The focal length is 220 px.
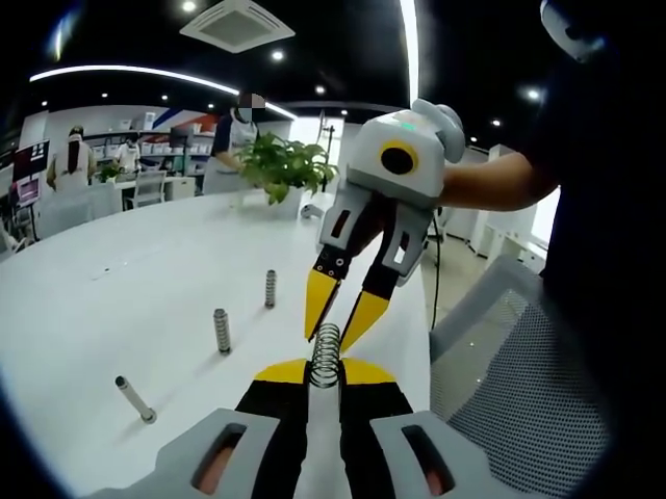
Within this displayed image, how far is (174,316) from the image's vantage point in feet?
0.780

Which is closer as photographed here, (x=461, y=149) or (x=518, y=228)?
(x=461, y=149)

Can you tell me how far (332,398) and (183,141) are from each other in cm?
415.6

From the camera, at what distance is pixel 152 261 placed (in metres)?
0.352

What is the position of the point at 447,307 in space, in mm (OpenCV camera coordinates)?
(1203, 506, 1984)

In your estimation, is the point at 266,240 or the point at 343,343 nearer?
the point at 343,343

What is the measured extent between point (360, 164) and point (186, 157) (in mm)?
4125

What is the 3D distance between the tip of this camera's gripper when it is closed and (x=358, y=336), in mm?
28

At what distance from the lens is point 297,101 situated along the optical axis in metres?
4.249

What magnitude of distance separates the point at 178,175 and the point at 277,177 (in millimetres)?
3522

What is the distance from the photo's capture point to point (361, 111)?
4.453 meters

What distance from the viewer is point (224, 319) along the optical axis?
0.647 ft

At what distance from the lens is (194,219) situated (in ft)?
2.187

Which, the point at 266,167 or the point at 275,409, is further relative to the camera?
the point at 266,167

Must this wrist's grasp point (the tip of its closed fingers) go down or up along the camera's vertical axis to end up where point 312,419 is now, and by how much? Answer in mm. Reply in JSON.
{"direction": "down", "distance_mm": 86}

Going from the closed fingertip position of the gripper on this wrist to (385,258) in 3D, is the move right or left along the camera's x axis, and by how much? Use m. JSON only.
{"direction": "right", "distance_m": 0.036}

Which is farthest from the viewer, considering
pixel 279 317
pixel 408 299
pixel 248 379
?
pixel 408 299

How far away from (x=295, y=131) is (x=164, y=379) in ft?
19.697

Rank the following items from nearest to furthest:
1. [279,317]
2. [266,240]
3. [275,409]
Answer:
[275,409] < [279,317] < [266,240]

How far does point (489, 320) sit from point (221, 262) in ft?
1.561

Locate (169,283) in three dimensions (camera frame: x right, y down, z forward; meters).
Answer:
(-0.275, 0.044, 0.302)

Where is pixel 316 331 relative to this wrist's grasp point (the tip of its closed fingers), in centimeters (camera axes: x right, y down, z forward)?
(-1.2, -0.9, 2.6)

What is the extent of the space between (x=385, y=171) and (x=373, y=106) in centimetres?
517.8

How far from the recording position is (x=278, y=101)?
435.4 cm

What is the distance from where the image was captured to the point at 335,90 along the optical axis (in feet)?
12.171

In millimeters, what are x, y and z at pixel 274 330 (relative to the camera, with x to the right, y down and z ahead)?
(-71, 92, 264)

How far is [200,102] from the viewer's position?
136.50 inches
